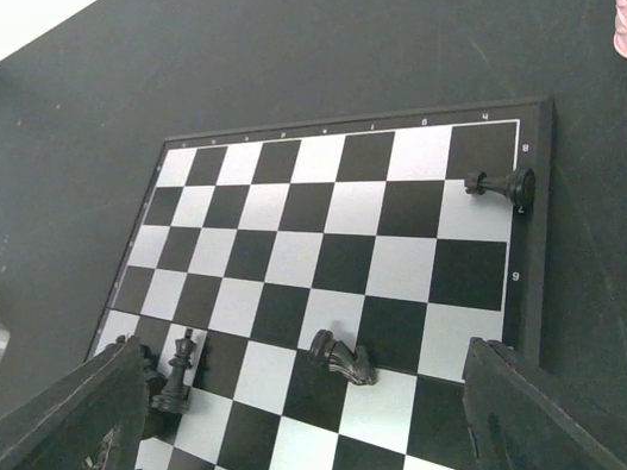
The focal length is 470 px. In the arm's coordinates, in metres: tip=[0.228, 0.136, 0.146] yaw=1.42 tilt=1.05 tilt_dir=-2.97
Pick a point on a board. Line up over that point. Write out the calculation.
Board: at (278, 235)
Spot straight below the gripper: (454, 417)
Offset right in the image ~ -0.085 m
Offset up in the image ~ 0.103 m
Image right, in the arm's axes = (cos(yaw), sin(yaw)) = (cos(1.42), sin(1.42)) = (0.150, 0.989)
Image up, in the arm's axes = (-sin(yaw), cos(yaw)) = (-0.989, 0.150)
Move = offset right * image right + offset up * image up = -0.085 * (0.150, 0.989) + 0.103 * (-0.989, 0.150) = (-0.115, -0.069) m
New position = tip + move = (0.228, 0.136) + (-0.115, -0.069) = (0.113, 0.067) m
Distance to move = sqrt((-0.115)**2 + (-0.069)**2) = 0.134 m
Already lined up (within 0.02 m)? 0.134 >= 0.02, so no
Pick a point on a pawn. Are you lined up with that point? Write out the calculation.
Pawn: at (516, 186)
Spot straight below the gripper: (454, 417)
Offset right in the image ~ 0.045 m
Offset up in the image ~ 0.089 m
Image right, in the arm's axes = (cos(yaw), sin(yaw)) = (cos(1.42), sin(1.42)) = (0.150, 0.989)
Image up, in the arm's axes = (-sin(yaw), cos(yaw)) = (-0.989, 0.150)
Move = offset right * image right + offset up * image up = 0.045 * (0.150, 0.989) + 0.089 * (-0.989, 0.150) = (-0.081, 0.058) m
New position = tip + move = (0.228, 0.136) + (-0.081, 0.058) = (0.147, 0.194) m
Distance to move = sqrt((-0.081)**2 + 0.058**2) = 0.100 m
Lined up (within 0.02 m)? 0.100 >= 0.02, so no
